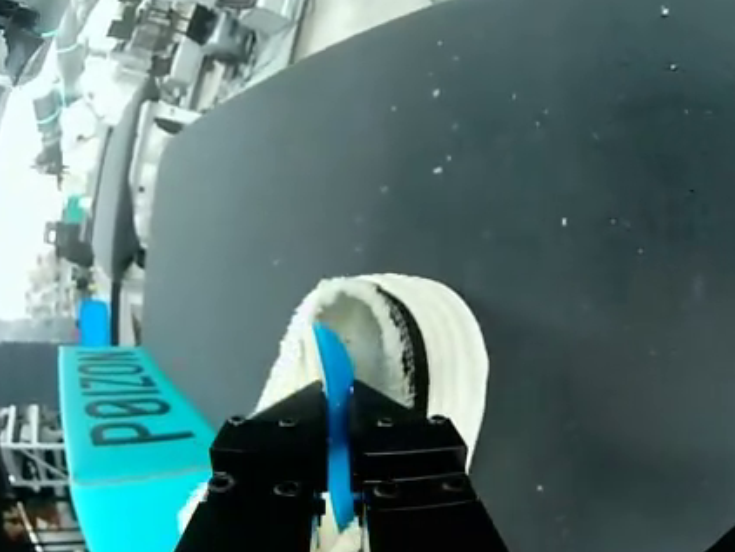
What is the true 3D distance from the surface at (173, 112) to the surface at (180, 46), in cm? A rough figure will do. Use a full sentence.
A straight line from the surface at (173, 112) to the surface at (180, 46) would be 201 cm long.

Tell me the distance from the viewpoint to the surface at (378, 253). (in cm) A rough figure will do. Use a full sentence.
The distance from the camera to the surface at (378, 253) is 19 cm.

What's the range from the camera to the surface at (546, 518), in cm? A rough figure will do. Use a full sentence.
In this image, the depth of the surface at (546, 518) is roughly 12 cm.

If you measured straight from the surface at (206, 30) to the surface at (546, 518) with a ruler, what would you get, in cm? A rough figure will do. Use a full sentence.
As the crow flies, the surface at (206, 30) to the surface at (546, 518) is 254 cm.

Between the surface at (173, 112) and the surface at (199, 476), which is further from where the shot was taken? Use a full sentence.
Looking at the surface at (199, 476) and the surface at (173, 112), the one further back is the surface at (173, 112).

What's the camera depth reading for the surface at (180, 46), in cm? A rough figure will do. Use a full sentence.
The surface at (180, 46) lies at roughly 230 cm from the camera.

